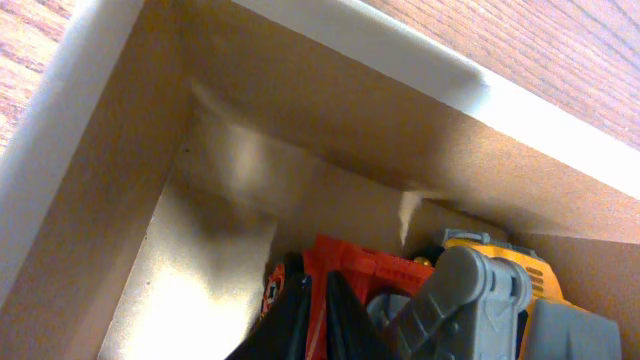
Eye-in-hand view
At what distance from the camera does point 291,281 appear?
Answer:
Around 8.8 cm.
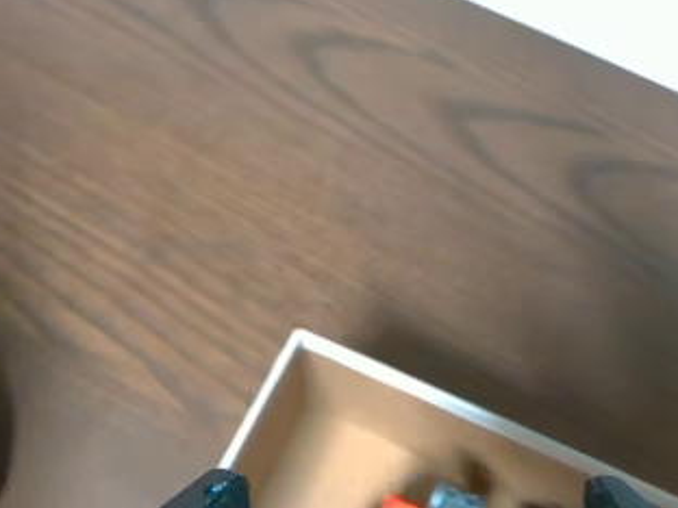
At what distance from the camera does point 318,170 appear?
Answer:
Around 43.5 cm.
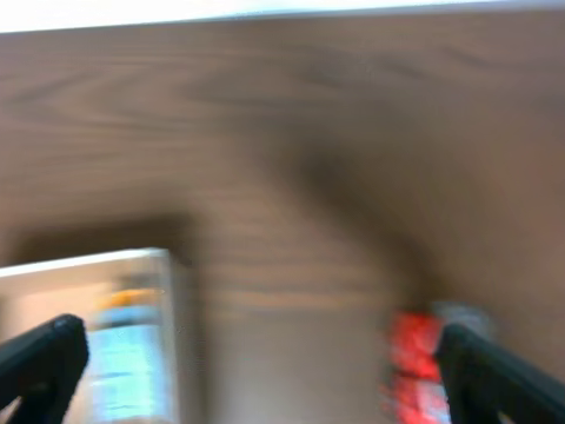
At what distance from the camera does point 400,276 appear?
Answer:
Around 36.9 cm.
